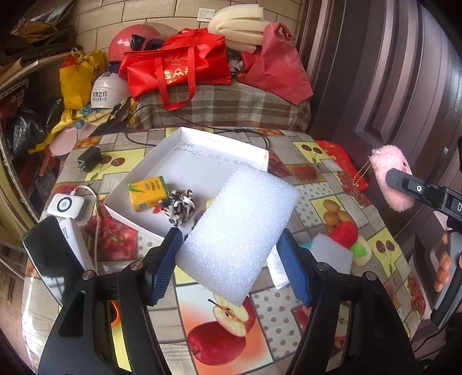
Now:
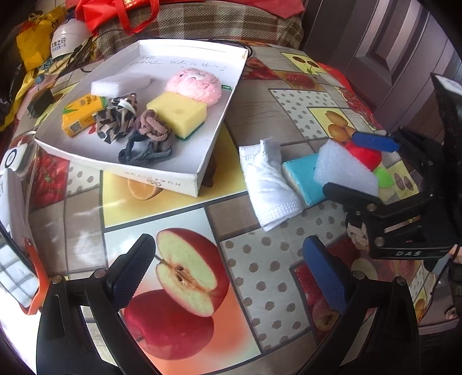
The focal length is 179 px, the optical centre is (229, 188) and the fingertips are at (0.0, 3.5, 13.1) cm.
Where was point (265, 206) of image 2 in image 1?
[277, 276]
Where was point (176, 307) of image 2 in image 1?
[224, 331]
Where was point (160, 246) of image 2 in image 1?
[216, 296]
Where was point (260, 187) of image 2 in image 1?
[275, 265]
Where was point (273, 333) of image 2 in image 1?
[280, 348]
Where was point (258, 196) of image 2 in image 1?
[274, 270]
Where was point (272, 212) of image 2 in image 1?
[281, 278]
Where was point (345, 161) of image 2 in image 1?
[328, 245]
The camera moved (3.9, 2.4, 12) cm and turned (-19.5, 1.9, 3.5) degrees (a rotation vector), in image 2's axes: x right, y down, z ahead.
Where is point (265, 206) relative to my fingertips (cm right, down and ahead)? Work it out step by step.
Same point in image 1: (277, 276)
Lens distortion: too large to triangulate
Depth ≈ 13.9 cm
Right of the camera = (x - centre x) × depth / focal length = (265 - 229) × 13.9 / 179 = 2.8 cm
Down from the camera = (y - centre y) × depth / focal length = (206 - 188) × 13.9 / 179 = 1.4 cm
Offset = (right, down, depth) - fingertips = (2.8, 1.4, 13.9) - (0.0, 3.5, 13.1) = (2.8, -2.1, 0.8) cm
Would the fingertips close on that exact spot? maybe
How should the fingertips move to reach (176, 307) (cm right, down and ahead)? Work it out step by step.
Same point in image 1: (224, 331)
Lens distortion: too large to triangulate
Depth ≈ 11.8 cm
Right of the camera ≈ -4.3 cm
Down from the camera ≈ 9.7 cm
Offset = (right, down, depth) - fingertips = (-4.3, 9.7, 11.8) - (0.0, 3.5, 13.1) = (-4.3, 6.2, -1.3) cm
Would the fingertips close on that exact spot? no
